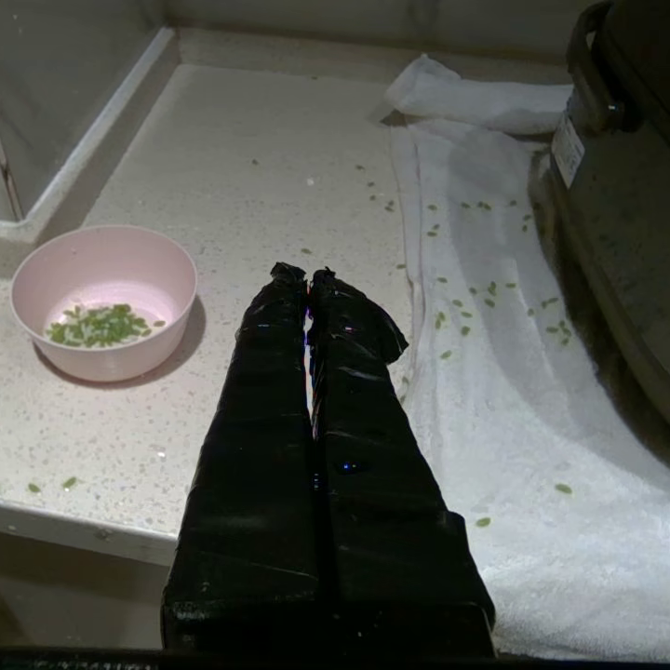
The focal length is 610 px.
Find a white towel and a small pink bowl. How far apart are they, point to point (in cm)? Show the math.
White towel: pixel (657, 559), depth ≈ 31.9 cm
Small pink bowl: pixel (107, 263), depth ≈ 44.2 cm
Offset across the image ≈ 36.3 cm
Depth offset = 44.2 − 31.9 = 12.3 cm
Straight-line distance = √(offset across the image² + depth offset²) = √(36.3² + 12.3²) = 38.3 cm
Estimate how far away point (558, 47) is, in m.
0.664
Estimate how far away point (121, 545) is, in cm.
34.3
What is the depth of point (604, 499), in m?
0.343
